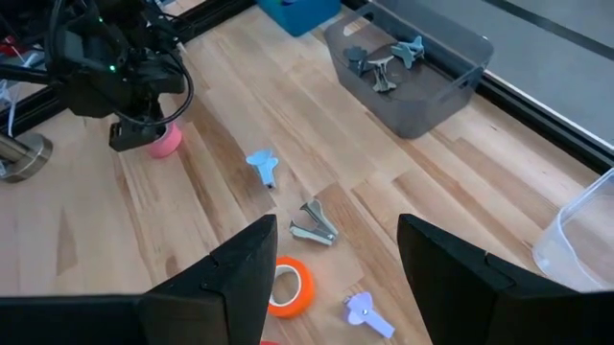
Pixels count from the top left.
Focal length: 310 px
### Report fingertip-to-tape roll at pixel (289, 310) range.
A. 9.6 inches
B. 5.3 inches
A.

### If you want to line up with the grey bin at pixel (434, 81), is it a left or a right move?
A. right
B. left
A.

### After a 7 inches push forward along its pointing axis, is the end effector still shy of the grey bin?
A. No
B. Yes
B.

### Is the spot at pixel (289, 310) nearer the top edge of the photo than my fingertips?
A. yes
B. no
B.

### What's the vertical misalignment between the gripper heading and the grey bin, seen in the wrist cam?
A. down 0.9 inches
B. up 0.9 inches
B.

